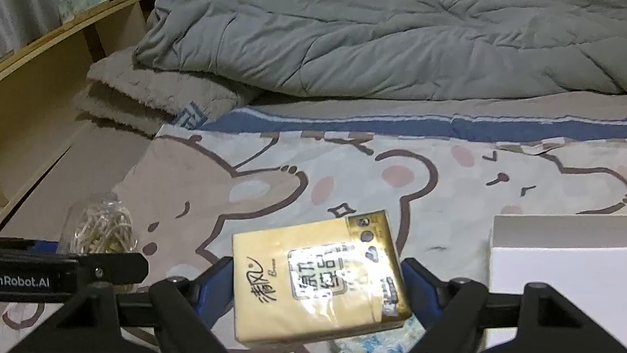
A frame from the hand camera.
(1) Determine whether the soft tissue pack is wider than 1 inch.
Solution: Yep
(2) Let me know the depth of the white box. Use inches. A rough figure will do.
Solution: 12 inches, roughly.
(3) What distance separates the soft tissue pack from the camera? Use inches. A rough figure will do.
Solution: Depth: 5 inches.
